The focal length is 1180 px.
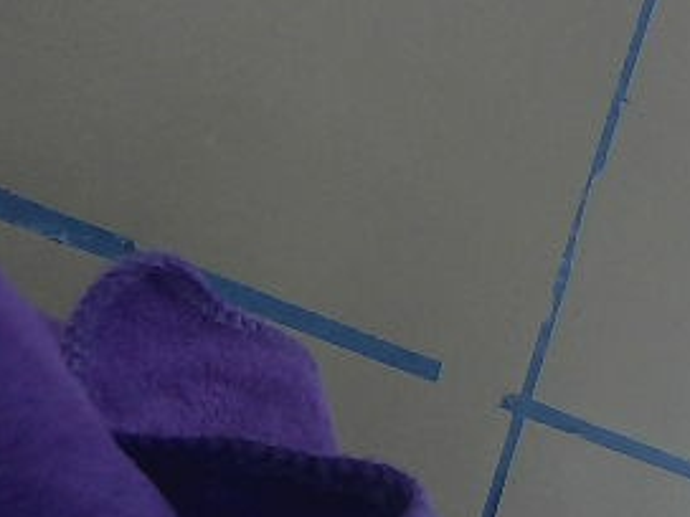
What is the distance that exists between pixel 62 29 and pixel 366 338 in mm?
206

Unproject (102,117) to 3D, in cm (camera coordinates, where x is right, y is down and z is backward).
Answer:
(-8.8, -5.1, -42.5)

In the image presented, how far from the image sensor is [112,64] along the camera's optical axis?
1.389 ft

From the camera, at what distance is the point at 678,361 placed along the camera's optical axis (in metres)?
0.732

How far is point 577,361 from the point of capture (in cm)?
65.7

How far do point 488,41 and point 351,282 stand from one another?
13.8 centimetres

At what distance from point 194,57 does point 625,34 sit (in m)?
0.290

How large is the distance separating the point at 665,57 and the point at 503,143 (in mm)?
150

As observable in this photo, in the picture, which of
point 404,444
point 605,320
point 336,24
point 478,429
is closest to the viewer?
point 336,24

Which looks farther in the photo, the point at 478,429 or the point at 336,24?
the point at 478,429

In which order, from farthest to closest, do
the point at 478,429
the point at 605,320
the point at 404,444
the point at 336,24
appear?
the point at 605,320, the point at 478,429, the point at 404,444, the point at 336,24

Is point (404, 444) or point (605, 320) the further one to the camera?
point (605, 320)

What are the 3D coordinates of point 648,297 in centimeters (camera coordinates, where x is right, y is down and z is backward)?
(17.7, 2.2, -69.7)

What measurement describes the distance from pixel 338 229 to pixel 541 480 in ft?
0.708

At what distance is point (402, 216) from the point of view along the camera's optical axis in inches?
21.37

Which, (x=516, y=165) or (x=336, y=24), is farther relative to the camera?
(x=516, y=165)

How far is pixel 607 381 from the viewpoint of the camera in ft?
2.231

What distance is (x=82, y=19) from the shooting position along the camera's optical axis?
16.22 inches

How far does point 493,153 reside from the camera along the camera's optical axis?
579 mm

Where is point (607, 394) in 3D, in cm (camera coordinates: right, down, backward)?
(14.9, 7.6, -68.2)

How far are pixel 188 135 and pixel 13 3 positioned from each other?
0.088m

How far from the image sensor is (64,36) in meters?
0.409

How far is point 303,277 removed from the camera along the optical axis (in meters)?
0.507
